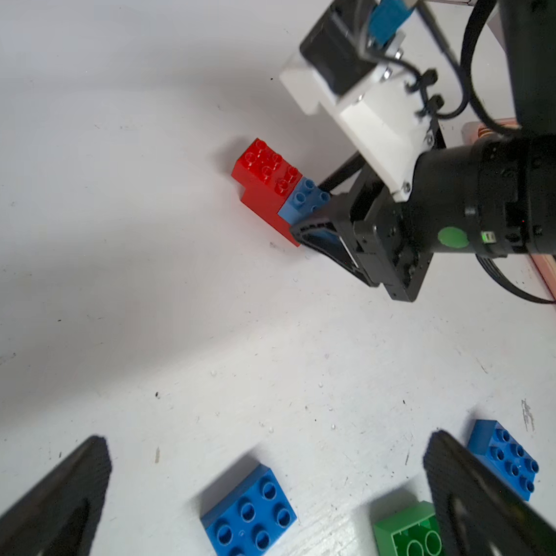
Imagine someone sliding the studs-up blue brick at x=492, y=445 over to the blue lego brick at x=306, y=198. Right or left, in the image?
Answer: left
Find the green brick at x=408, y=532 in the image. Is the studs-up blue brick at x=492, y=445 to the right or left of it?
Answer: right
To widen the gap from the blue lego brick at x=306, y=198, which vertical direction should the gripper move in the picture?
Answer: down
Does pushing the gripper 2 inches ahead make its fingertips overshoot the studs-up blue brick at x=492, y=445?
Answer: No.
